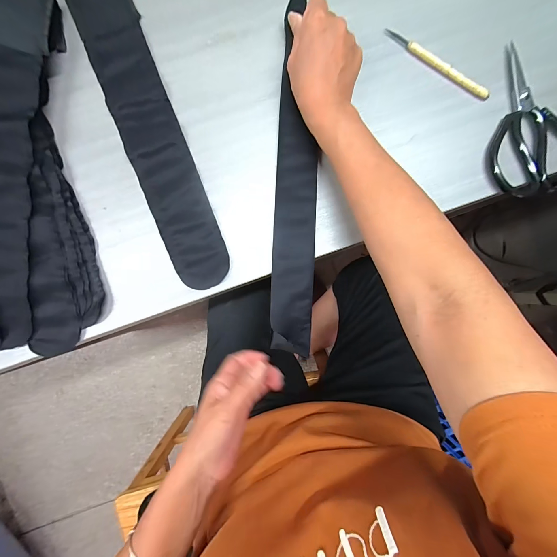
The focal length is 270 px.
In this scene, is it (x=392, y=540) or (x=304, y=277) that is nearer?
(x=392, y=540)

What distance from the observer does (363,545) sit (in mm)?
196

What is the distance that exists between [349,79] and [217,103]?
0.16m

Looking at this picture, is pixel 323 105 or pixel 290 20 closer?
pixel 323 105

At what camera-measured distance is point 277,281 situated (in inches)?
12.34

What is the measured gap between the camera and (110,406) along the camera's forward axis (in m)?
1.05

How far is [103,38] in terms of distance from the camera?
1.076 feet

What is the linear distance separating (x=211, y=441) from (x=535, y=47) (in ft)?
2.06

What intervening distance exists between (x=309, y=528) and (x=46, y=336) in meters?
0.34

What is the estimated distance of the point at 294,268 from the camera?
31.3 centimetres

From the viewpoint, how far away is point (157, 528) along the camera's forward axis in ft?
0.86

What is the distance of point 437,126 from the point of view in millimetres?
337

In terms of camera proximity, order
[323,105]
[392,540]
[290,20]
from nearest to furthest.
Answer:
1. [392,540]
2. [323,105]
3. [290,20]

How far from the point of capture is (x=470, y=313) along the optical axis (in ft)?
0.64

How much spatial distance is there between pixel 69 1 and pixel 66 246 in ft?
0.98

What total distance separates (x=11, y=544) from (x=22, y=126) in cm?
130.5

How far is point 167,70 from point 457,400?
45.1 cm

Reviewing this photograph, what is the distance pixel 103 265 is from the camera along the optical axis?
326 mm

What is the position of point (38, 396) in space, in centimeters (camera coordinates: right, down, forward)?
(-91.7, 45.3, 103.3)

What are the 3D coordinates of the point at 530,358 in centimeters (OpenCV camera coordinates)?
(15.8, 5.0, 16.9)

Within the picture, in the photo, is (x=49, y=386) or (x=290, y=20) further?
(x=49, y=386)

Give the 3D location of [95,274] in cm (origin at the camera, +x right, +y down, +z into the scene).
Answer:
(-21.8, -0.5, 32.2)

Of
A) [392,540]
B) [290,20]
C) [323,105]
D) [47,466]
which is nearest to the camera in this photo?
[392,540]
